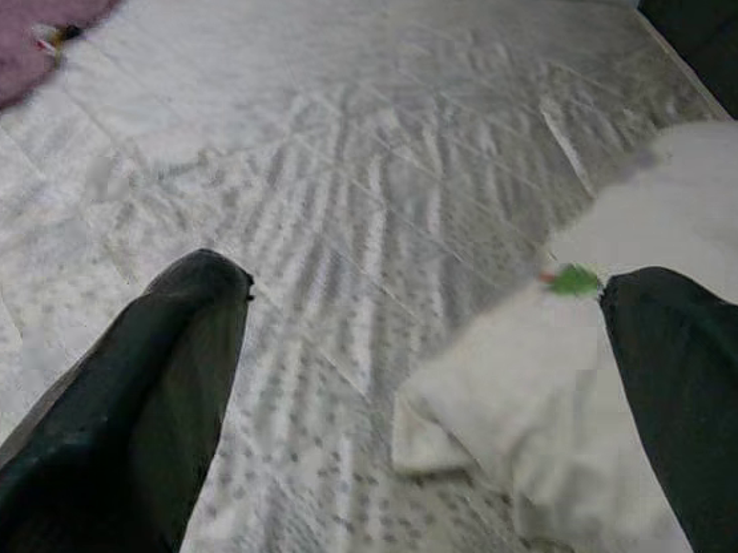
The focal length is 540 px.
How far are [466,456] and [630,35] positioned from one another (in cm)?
104.1

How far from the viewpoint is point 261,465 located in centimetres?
41.7

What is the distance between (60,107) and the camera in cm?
74.0

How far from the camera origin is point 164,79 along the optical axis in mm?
817

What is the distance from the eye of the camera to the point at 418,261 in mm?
586

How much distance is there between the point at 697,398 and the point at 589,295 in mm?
326

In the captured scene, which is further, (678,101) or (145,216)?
(678,101)

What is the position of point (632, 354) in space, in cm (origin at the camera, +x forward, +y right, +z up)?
(9.4, 4.6, -1.4)

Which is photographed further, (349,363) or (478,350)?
(349,363)

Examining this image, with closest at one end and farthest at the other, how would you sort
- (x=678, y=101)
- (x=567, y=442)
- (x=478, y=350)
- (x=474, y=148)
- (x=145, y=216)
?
(x=567, y=442), (x=478, y=350), (x=145, y=216), (x=474, y=148), (x=678, y=101)

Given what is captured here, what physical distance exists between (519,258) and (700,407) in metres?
0.545

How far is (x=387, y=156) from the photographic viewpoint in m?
0.722

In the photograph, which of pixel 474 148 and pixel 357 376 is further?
pixel 474 148

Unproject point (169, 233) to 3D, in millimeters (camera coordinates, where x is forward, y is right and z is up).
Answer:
(588, -215, 47)

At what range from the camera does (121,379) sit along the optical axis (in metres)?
0.062

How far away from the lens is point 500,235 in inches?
24.76

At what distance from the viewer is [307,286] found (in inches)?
21.55

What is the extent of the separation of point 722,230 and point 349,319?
0.319 meters

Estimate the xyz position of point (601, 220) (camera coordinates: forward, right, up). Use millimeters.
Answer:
(460, 201, 49)

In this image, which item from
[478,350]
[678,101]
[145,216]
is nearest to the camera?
[478,350]

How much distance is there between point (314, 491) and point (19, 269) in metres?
0.368

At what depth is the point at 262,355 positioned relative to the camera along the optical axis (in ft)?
1.594

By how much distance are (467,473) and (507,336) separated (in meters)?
0.116
